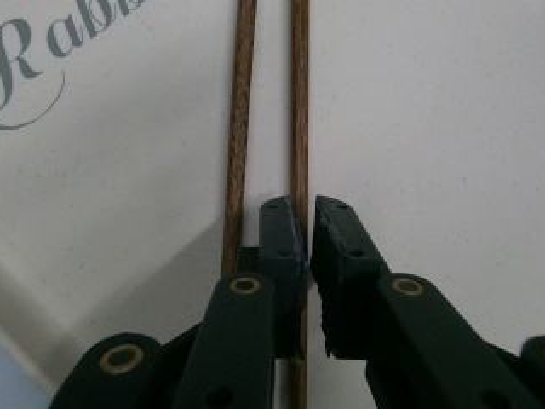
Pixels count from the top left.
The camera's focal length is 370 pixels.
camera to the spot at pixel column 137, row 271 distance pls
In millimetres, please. About 110 millimetres
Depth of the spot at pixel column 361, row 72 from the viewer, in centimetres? About 13.8 centimetres
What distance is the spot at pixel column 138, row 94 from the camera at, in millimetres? About 123 millimetres
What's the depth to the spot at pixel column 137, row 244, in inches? About 4.4 inches
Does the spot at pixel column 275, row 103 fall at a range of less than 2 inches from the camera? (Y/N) N
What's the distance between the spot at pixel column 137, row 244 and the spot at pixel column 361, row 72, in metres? About 0.100 metres
